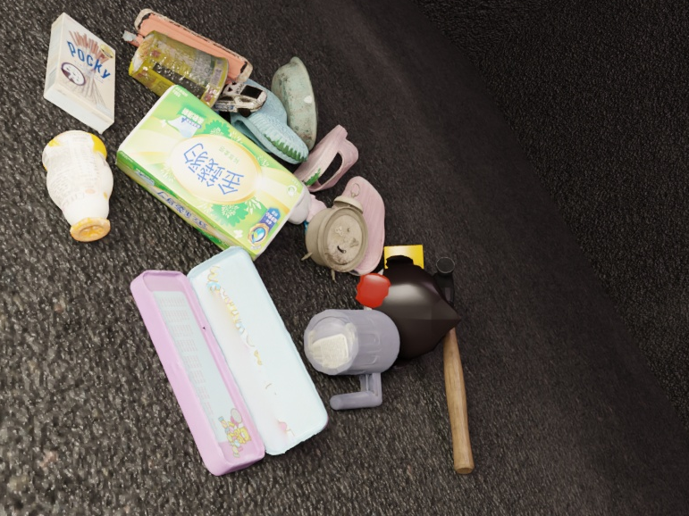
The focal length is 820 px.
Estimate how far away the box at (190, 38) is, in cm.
115.5
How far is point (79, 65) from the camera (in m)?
0.952
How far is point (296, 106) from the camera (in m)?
1.320
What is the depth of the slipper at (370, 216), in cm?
132.3
